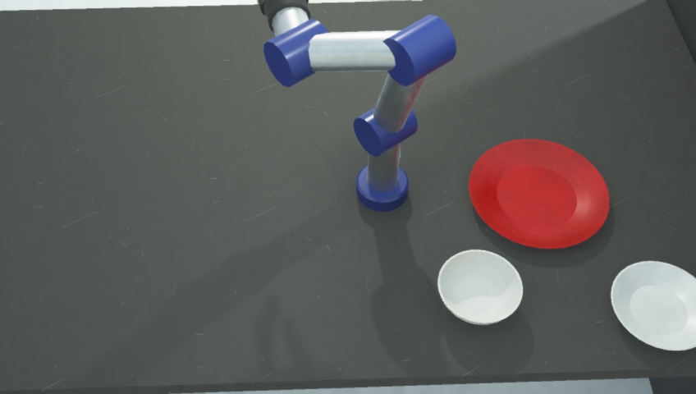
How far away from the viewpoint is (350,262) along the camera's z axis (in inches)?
50.68

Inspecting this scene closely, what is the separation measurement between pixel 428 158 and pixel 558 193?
0.814ft

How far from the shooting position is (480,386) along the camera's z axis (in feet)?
6.212

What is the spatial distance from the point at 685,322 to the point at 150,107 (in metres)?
1.067

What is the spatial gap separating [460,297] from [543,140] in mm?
383

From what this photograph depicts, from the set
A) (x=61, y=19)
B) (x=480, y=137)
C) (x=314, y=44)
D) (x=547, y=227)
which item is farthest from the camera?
(x=61, y=19)

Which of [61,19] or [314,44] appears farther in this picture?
[61,19]

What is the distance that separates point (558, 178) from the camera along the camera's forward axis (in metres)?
1.393

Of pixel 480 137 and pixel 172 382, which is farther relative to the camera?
pixel 480 137

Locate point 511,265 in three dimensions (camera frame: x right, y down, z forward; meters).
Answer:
(0.269, 0.113, 1.226)

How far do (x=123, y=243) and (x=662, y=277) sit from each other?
0.927 m

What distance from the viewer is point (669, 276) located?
1251 millimetres

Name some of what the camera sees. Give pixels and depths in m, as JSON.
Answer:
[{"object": "bowl", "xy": [480, 286], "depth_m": 1.252}]

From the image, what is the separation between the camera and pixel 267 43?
1072 mm

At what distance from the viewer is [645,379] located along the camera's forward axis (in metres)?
1.902

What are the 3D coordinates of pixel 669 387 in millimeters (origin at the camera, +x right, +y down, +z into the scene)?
(769, 457, 1786)

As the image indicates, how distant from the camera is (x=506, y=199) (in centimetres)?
136.3

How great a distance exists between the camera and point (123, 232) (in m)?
1.327
